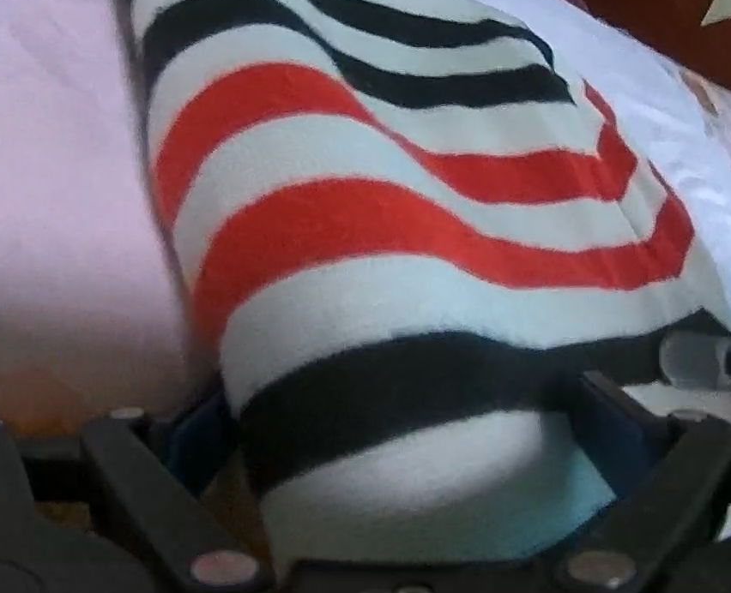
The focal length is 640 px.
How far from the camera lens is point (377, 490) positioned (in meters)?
0.102

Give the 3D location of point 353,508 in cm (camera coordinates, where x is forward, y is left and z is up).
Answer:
(10.2, 0.2, -3.5)

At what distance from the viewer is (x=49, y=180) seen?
0.495 ft

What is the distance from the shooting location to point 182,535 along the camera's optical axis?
0.070 metres

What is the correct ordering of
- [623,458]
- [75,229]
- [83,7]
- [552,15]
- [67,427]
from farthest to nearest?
1. [552,15]
2. [83,7]
3. [75,229]
4. [67,427]
5. [623,458]

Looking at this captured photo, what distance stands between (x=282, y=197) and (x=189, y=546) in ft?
0.228

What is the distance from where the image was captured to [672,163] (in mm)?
416

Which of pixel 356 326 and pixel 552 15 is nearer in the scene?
pixel 356 326

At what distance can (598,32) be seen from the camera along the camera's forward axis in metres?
0.476

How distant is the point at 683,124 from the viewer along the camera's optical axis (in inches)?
19.30

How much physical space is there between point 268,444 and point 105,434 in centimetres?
2.9

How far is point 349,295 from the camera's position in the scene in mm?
112

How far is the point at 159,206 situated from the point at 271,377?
7.9 cm

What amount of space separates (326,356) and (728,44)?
4.292 feet

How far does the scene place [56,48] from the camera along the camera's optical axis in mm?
168

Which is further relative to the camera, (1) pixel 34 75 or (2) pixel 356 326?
(1) pixel 34 75

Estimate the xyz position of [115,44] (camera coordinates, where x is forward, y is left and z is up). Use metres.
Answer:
(0.182, 0.081, 0.077)
